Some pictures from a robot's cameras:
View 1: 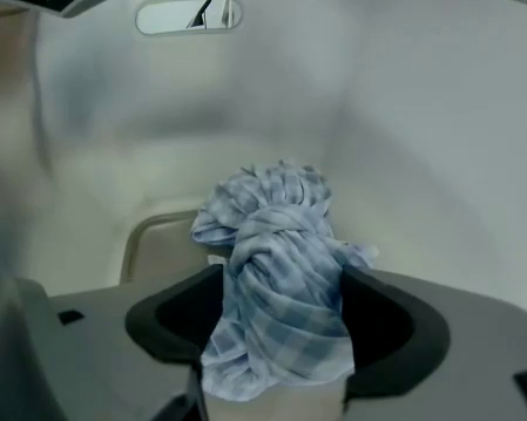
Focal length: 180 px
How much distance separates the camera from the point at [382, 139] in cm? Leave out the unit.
20.4
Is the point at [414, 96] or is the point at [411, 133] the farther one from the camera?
point at [411, 133]
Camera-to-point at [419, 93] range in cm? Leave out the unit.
12.8
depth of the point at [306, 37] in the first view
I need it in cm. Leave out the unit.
19.6
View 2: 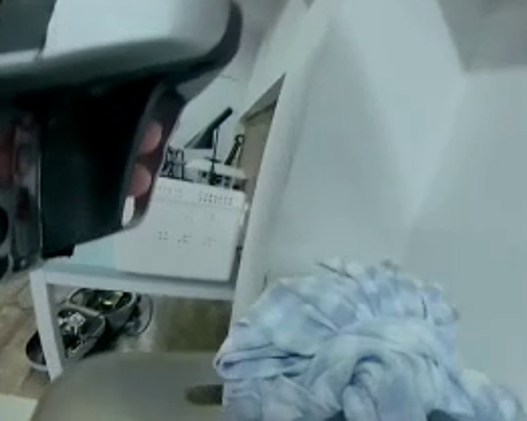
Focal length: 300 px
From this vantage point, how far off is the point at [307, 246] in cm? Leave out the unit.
37.9
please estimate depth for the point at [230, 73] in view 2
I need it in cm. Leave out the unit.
489.2
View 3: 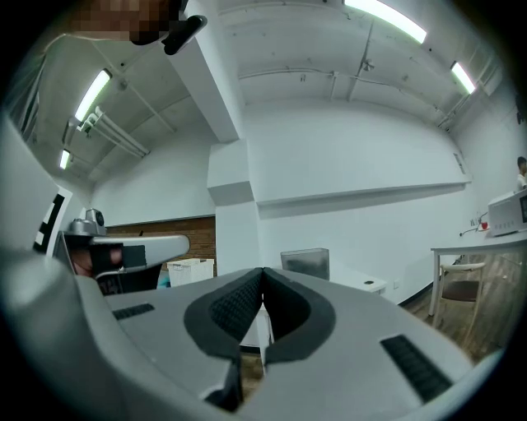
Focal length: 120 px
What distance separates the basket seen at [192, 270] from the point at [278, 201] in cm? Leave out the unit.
91.9
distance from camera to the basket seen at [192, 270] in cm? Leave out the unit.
72.1
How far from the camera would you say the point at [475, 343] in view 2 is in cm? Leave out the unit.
24.0
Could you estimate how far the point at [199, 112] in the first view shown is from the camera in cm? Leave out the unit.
25.8
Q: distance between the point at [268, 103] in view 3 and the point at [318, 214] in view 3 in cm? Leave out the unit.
171.8
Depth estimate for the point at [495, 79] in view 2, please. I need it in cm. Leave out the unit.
28.4
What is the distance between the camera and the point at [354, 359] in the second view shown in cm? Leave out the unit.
9.5
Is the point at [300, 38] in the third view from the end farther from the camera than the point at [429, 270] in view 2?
Nope.
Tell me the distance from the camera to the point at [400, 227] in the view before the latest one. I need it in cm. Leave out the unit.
38.4
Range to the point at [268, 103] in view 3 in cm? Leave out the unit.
152.3
